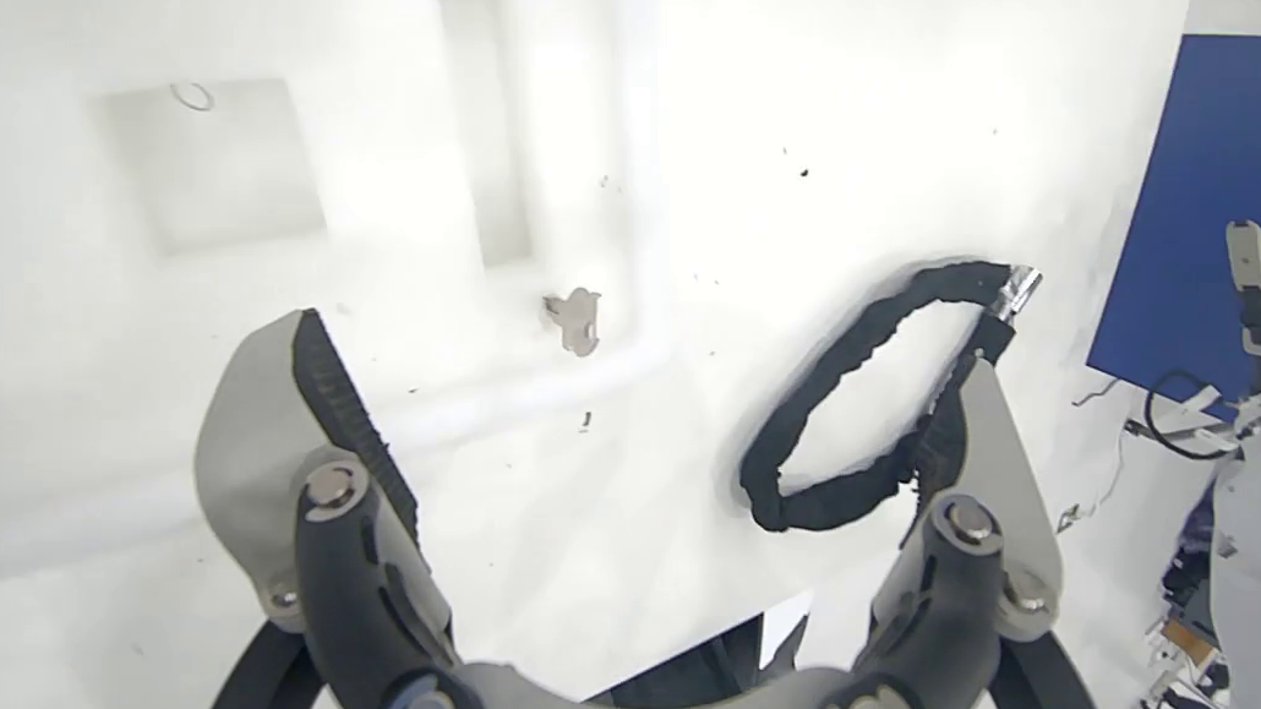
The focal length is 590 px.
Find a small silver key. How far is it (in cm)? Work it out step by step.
Position in the image: (572, 316)
Endpoints: (571, 290), (571, 354)
Size in the image = 354 - 290 = 64 px
True size ≈ 3.1 cm
Depth = focal length · true size / size in the image = 590 · 3.1 / 64 = 28.6 cm
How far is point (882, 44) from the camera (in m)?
0.30
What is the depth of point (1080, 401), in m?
2.01
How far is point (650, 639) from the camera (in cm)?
38.6
